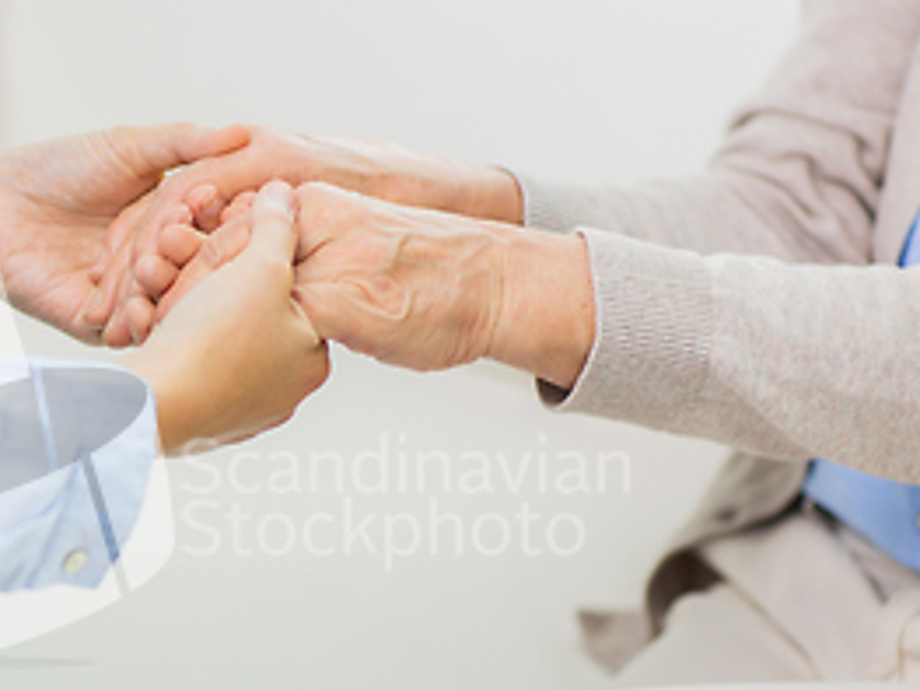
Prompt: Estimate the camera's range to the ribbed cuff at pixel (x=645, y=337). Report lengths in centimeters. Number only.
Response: 94.1

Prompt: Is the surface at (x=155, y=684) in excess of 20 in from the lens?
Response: Yes.

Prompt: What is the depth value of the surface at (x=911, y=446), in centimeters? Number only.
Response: 93.6

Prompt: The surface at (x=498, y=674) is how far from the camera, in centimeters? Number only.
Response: 137.9

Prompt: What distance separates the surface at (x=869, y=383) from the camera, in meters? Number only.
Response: 0.933

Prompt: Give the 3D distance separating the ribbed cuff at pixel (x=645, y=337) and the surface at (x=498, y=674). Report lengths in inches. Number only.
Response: 18.9

